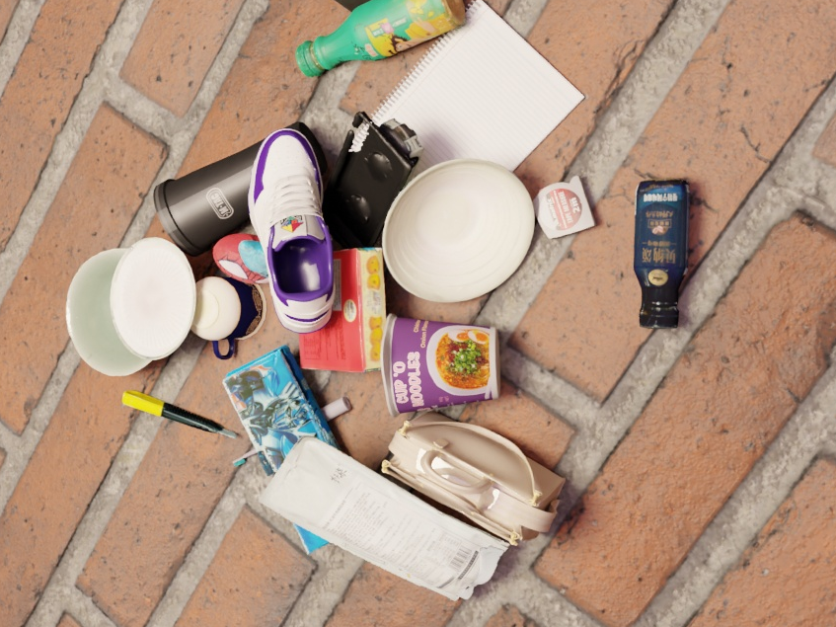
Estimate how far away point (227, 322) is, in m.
1.127
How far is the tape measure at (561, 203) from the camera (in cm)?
102.5
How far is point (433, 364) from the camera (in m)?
0.976
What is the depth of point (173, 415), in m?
1.225
